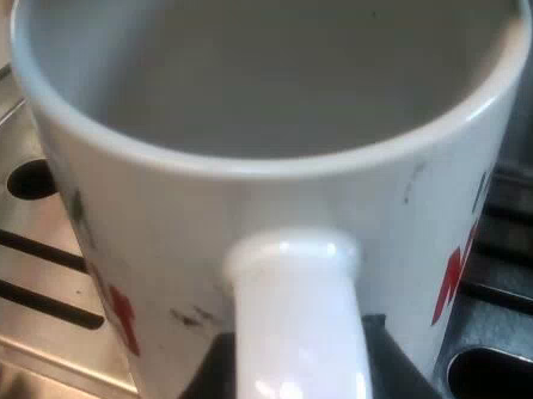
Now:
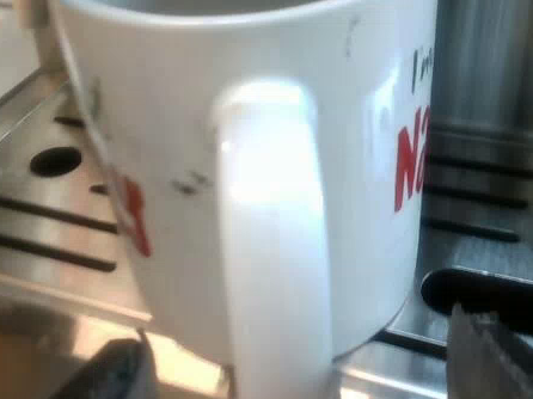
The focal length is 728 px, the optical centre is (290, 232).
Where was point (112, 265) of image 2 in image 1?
[97, 321]
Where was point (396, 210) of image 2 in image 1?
[433, 322]
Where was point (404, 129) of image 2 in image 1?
[457, 250]
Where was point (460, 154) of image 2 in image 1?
[494, 199]
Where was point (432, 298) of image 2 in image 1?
[459, 382]
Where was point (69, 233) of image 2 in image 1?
[51, 275]
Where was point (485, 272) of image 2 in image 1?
[522, 358]
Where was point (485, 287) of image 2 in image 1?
[520, 373]
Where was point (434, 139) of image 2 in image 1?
hidden
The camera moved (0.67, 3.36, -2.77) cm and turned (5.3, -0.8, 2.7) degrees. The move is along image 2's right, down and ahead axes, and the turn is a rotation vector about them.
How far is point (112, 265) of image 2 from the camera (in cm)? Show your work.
Match in image 1: (97, 321)
Lens distortion: small
With the camera's turn undone = (97, 321) rotated by (-5.3, 0.8, -2.7) degrees = (111, 399)
Disparity in y = 399 - 265 = 134 px
Pixels from centre = 399 - 232 = 167 px
Depth = (focal length × move down - pixels from centre × move ahead) / disparity = (728 × 3.36 - 167 × (-2.77)) / 134 = (2446.08 - (-462.59)) / 134 = 2908.67 / 134 = 21.7 cm
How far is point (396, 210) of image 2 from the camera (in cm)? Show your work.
Match in image 1: (433, 322)
Lens distortion: small
With the camera's turn undone = (433, 322) rotated by (-5.3, 0.8, -2.7) degrees = (452, 384)
Disparity in y = 384 - 210 = 174 px
Pixels from centre = 384 - 232 = 152 px
Depth = (focal length × move down - pixels from centre × move ahead) / disparity = (728 × 3.36 - 152 × (-2.77)) / 174 = (2446.08 - (-421.04)) / 174 = 2867.12 / 174 = 16.5 cm
